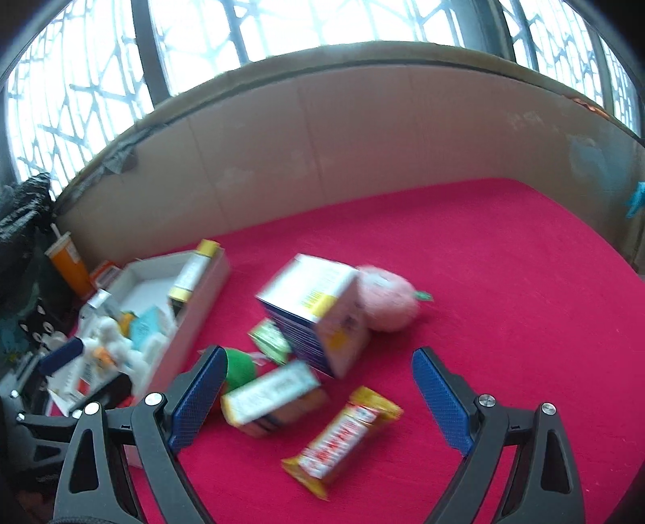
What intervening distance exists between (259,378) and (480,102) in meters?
0.586

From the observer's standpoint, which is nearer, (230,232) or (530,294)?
(530,294)

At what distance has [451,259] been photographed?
262 mm

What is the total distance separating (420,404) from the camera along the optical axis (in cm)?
15.3

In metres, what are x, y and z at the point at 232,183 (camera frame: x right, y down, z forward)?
(-0.156, -0.172, 0.408)

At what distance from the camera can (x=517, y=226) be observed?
10.85 inches

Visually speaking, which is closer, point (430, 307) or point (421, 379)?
point (421, 379)

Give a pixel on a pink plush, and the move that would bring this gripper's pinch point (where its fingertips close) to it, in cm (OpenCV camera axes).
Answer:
(387,298), offset (5.3, -2.0, 5.9)

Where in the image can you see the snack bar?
(343, 439)

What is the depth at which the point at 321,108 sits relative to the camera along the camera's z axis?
34.0 centimetres

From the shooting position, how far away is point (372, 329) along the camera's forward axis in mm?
201

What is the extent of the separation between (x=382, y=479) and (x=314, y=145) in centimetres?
44.6

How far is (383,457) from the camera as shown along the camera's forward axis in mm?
130

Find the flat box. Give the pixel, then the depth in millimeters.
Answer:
(270, 395), 151 millimeters

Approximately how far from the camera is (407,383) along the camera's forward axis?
0.556 feet

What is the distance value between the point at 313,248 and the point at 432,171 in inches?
11.45

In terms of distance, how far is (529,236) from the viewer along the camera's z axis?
0.829 ft

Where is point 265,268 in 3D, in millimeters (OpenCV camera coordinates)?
(-73, -13, 335)

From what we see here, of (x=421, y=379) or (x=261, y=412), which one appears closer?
(x=421, y=379)

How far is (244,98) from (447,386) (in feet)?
1.465

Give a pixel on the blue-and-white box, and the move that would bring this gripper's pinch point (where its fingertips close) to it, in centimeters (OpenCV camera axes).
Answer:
[319, 310], offset (-0.1, -1.8, 1.3)

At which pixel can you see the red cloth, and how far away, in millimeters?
[504, 282], 213 millimeters
